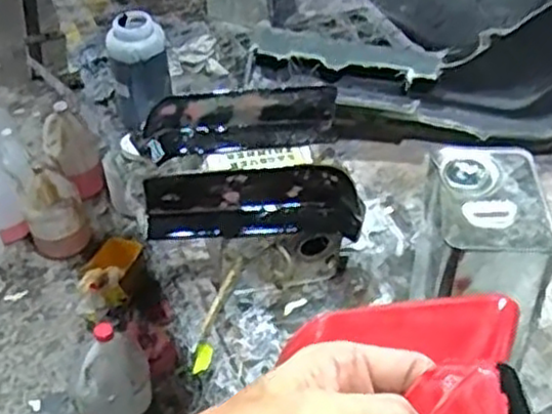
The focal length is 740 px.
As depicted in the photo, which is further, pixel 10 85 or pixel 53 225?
pixel 10 85

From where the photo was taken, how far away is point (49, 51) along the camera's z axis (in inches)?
97.99

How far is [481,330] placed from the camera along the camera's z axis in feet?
1.999

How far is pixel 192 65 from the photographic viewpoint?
132.1 centimetres

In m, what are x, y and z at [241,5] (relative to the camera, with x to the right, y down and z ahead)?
(-0.070, -0.403, 1.475)

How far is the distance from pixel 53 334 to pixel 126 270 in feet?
0.785

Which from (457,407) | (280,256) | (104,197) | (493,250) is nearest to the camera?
(457,407)

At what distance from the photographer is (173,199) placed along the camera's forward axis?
876mm

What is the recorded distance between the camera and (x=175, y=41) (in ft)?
4.495

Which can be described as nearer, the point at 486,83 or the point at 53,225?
the point at 486,83

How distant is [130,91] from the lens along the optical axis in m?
1.153

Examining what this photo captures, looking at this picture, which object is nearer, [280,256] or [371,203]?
[280,256]

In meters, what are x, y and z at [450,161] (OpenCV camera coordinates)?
(0.183, -0.048, 0.783)

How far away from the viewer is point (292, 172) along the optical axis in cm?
88.0

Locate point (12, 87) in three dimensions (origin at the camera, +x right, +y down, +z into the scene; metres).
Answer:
(-0.881, -0.399, 2.435)

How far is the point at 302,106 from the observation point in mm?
996

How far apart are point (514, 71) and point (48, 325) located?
49.04 inches

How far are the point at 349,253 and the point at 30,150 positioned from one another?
154.4 cm

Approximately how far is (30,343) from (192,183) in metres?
1.064

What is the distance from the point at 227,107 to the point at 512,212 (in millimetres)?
431

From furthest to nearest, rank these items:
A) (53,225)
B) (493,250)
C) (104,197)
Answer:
(104,197), (53,225), (493,250)

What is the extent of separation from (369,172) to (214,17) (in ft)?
1.769

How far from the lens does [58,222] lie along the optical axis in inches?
74.99
